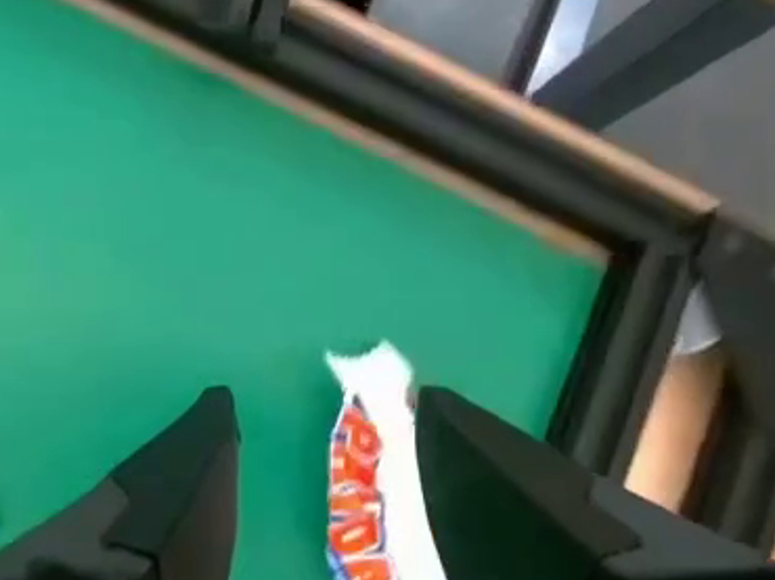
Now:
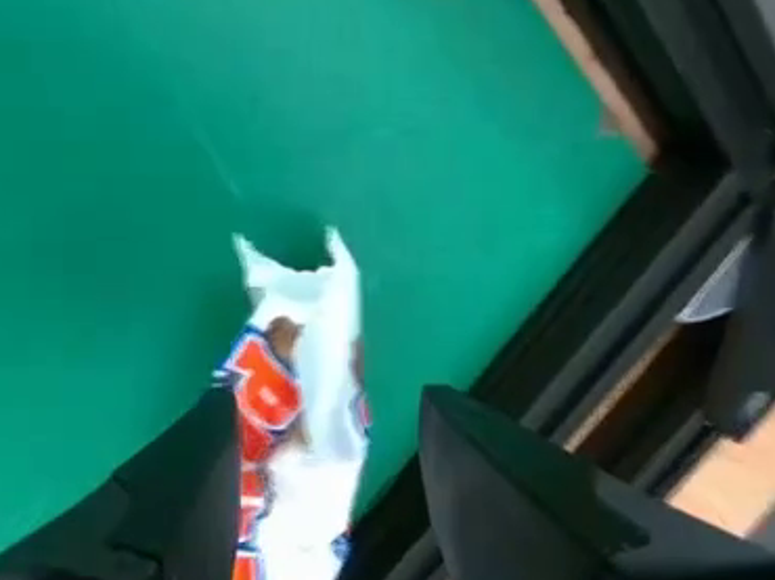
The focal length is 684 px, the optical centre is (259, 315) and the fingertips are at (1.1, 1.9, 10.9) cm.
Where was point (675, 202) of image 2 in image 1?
[624, 275]
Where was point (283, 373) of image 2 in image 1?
[369, 422]
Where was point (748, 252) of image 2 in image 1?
[703, 292]
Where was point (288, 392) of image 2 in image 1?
[375, 432]
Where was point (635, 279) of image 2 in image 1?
[620, 330]
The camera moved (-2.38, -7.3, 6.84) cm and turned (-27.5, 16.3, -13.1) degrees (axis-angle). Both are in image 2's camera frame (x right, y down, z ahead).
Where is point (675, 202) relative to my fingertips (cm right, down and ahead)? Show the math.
Match in image 1: (624, 275)
Lens distortion: small
Without the rotation = (624, 275) rotated by (27.5, -16.3, 13.1) degrees = (466, 3)
Parallax in x = 466 - 675 = -209 px
Pixels from centre = 466 - 259 = 207 px
Depth = (focal length · move right - pixels from centre · move ahead) / parallax = (684 · (-2.38) - 207 · 6.84) / (-209) = (-1627.92 - 1415.88) / (-209) = -3043.8 / (-209) = 14.6 cm
Right of the camera = (x - centre x) · depth / focal length = (675 - 259) · 14.6 / 684 = 8.9 cm
Down from the camera = (y - centre y) · depth / focal length = (202 - 315) · 14.6 / 684 = -2.4 cm
From the fingertips = (right, down, depth) - fingertips = (8.9, -2.4, 14.6) - (1.1, 1.9, 10.9) = (7.8, -4.3, 3.7) cm
Between the fingers? no
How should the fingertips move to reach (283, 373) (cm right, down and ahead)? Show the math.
Match in image 1: (369, 422)
Lens distortion: small
Without the rotation = (369, 422) rotated by (27.5, -16.3, 13.1) degrees = (183, 86)
Parallax in y = 86 - 373 = -287 px
Pixels from centre = 86 - 315 = -229 px
Depth = (focal length · move down - pixels from centre · move ahead) / parallax = (684 · (-7.3) - (-229) · 6.84) / (-287) = (-4993.2 - (-1566.36)) / (-287) = -3426.84 / (-287) = 11.9 cm
Right of the camera = (x - centre x) · depth / focal length = (283 - 259) · 11.9 / 684 = 0.4 cm
Down from the camera = (y - centre y) · depth / focal length = (373 - 315) · 11.9 / 684 = 1.0 cm
From the fingertips = (right, down, depth) - fingertips = (0.4, 1.0, 11.9) - (1.1, 1.9, 10.9) = (-0.7, -0.9, 1.0) cm
Between the fingers? maybe
